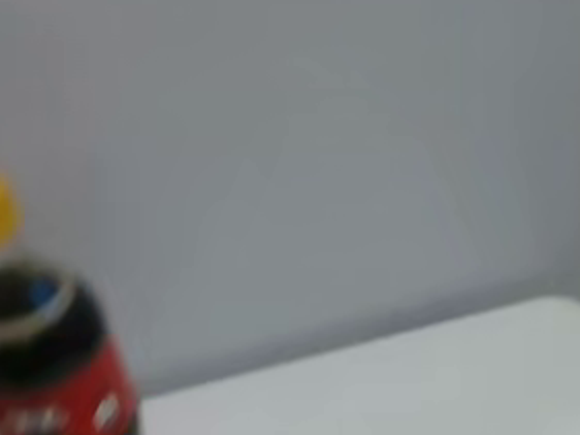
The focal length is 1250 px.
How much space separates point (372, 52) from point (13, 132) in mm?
173

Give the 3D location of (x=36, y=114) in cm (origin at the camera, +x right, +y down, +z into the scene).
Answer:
(-11.6, -4.7, 59.9)

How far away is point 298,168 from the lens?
2.138 ft

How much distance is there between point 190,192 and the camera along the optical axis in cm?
64.7

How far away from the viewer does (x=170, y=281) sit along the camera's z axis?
2.237 ft

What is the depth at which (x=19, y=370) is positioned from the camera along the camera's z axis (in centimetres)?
50.8

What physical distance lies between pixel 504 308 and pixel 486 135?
5.44 inches

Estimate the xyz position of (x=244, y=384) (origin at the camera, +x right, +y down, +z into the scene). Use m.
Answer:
(-0.026, 0.097, 0.737)

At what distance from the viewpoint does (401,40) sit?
616 millimetres

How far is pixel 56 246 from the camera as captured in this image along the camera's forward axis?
0.649m

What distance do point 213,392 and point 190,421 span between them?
0.078 ft

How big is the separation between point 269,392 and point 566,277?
192mm

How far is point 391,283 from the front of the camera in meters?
0.721

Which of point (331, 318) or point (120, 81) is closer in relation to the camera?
point (120, 81)

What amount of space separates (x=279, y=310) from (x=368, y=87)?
0.497 feet

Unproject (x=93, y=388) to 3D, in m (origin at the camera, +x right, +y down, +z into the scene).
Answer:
(-0.081, 0.071, 0.534)

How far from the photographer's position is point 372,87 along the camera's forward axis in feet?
2.068

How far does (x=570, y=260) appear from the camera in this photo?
2.440 feet

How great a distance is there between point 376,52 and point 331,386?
0.211m

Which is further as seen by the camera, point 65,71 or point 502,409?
point 502,409
